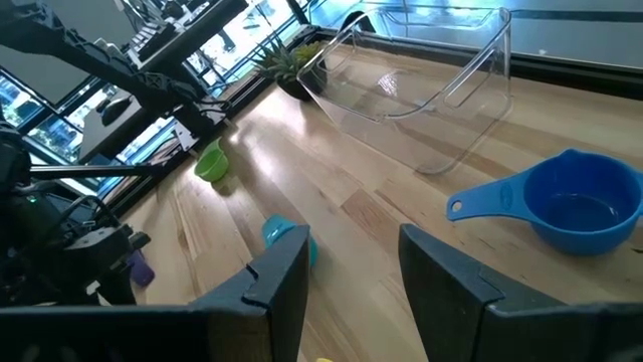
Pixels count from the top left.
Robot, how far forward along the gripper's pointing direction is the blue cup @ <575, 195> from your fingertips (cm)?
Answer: About 16.4 centimeters
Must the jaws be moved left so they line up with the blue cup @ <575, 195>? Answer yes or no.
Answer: No
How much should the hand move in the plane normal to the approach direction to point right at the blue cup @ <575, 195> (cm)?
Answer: Right 20.5 centimeters, then down 5.4 centimeters
